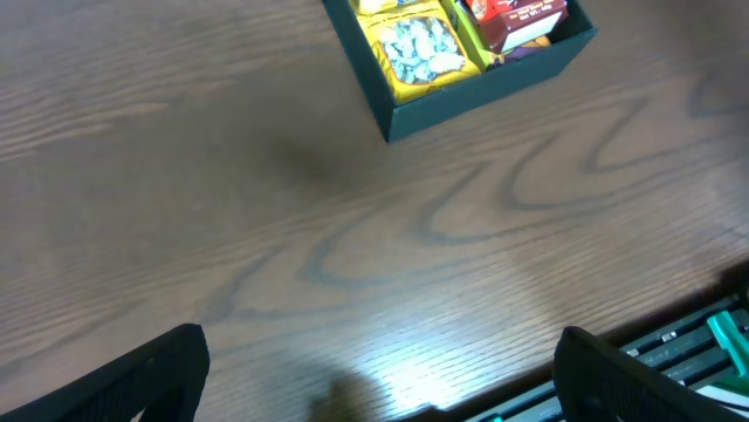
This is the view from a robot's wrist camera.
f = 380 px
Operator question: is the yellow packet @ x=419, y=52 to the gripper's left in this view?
No

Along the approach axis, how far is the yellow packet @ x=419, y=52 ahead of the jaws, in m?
0.330 m

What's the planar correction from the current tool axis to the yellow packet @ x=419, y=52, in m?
0.041 m right / 0.049 m up

